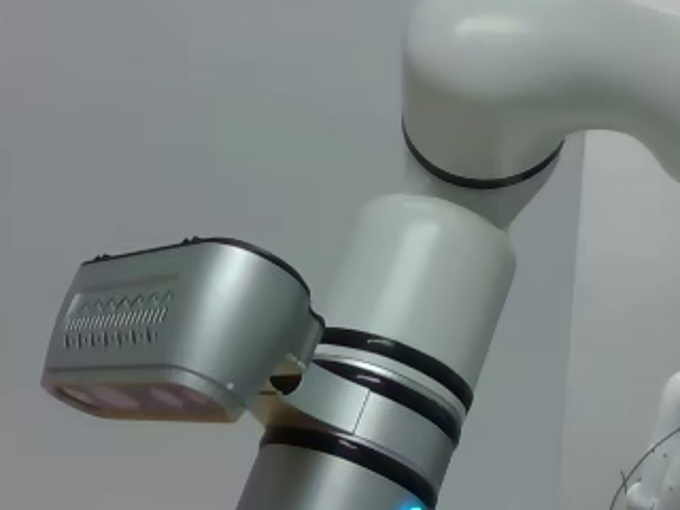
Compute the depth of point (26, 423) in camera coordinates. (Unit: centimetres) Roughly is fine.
85 centimetres.
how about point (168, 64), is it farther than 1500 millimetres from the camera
No.
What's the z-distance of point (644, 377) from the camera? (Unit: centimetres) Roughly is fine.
246 centimetres.
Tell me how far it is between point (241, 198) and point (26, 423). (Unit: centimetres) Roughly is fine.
21 centimetres.
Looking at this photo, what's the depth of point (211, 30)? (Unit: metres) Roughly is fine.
0.84 metres.
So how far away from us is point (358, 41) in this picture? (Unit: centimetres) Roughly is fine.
82 centimetres.
